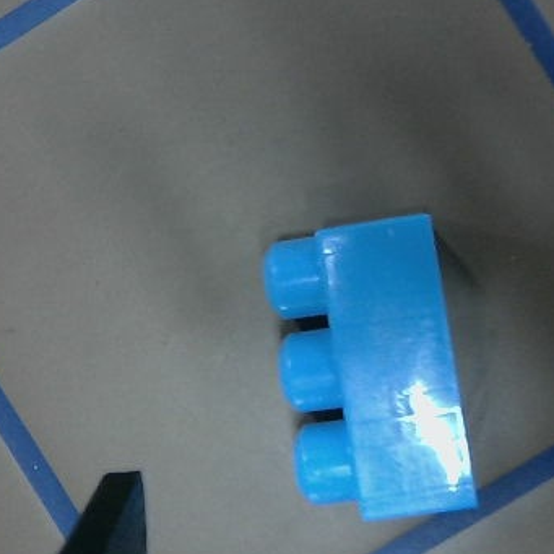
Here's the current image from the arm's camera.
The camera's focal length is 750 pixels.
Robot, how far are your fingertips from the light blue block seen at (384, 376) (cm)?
My estimate: 6.9 cm.
